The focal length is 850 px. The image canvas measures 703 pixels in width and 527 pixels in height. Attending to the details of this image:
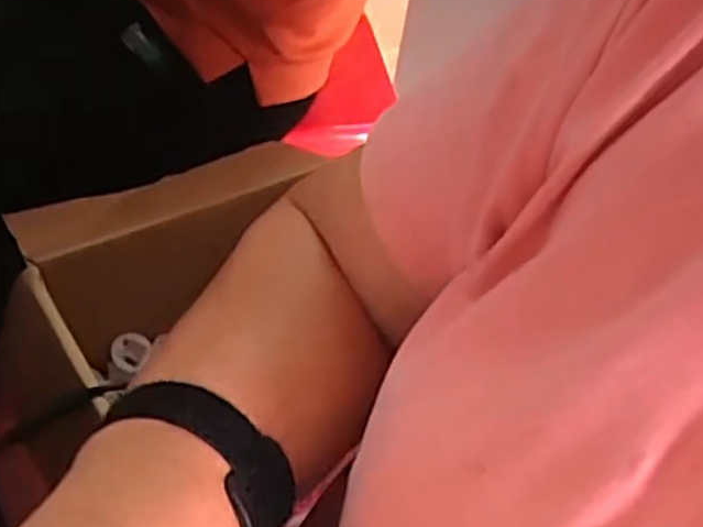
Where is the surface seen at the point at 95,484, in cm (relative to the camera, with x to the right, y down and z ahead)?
(-7.3, 6.3, 22.7)

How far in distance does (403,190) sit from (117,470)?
0.14 meters

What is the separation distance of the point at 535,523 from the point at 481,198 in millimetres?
103

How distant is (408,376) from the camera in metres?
0.27

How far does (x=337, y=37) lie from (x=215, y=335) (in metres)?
0.65

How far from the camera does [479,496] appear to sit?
21.3 cm

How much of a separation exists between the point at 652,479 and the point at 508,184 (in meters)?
0.10

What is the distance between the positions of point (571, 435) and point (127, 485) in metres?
0.12

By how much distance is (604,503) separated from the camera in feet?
0.64

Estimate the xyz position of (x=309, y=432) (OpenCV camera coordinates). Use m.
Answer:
(-0.015, 0.059, 0.292)

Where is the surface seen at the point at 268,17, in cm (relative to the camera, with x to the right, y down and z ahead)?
(-7.8, -21.4, 77.5)

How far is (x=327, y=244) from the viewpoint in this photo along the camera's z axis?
341mm

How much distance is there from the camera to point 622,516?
0.19 meters

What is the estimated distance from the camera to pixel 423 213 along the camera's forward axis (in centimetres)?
29.1

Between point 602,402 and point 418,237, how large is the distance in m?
0.11

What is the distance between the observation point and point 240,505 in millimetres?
251

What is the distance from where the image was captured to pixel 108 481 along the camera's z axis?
0.23m

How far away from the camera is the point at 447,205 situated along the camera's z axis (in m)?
0.28
